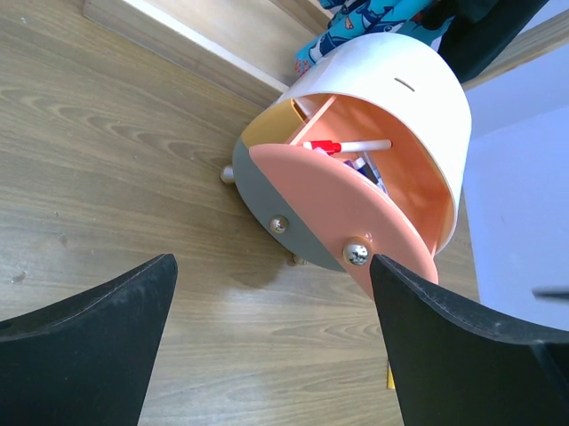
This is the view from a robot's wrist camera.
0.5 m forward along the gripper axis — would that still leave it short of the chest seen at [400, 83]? Nope
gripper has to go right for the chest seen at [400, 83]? Yep
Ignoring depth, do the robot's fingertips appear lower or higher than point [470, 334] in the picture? Higher
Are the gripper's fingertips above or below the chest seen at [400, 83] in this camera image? Below
